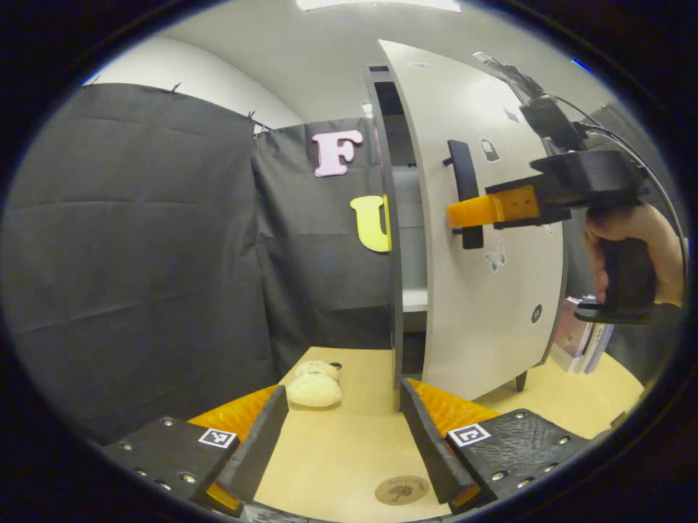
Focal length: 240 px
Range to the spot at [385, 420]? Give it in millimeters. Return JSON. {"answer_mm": 491}
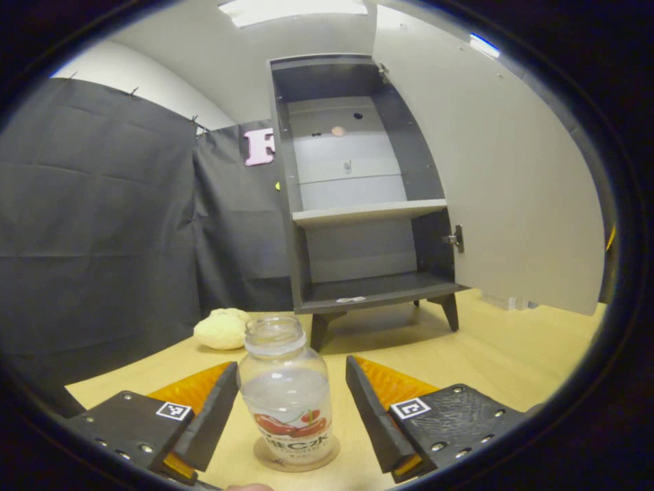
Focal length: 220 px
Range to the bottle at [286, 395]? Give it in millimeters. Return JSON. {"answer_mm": 106}
